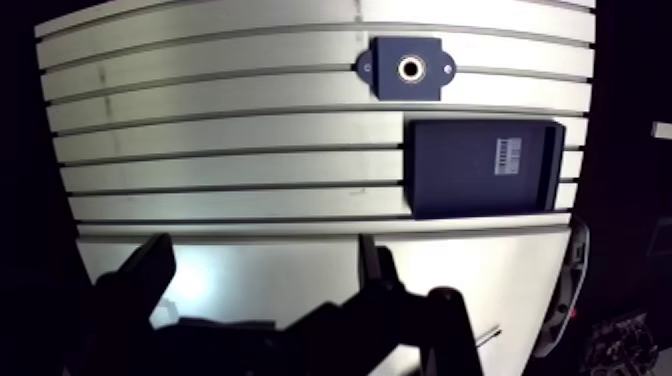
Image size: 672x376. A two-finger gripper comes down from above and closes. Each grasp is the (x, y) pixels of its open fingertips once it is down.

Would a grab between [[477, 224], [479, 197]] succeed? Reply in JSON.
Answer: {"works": true}

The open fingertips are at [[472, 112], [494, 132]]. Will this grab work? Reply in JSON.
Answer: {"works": false, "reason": "slips"}

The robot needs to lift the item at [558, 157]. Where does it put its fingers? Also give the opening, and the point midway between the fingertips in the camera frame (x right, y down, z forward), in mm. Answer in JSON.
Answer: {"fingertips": [[481, 138], [485, 106]], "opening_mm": 41, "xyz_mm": [191, -96, 451]}

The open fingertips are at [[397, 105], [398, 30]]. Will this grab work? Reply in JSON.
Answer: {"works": true}

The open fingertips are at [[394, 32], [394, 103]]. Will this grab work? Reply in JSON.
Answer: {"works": true}

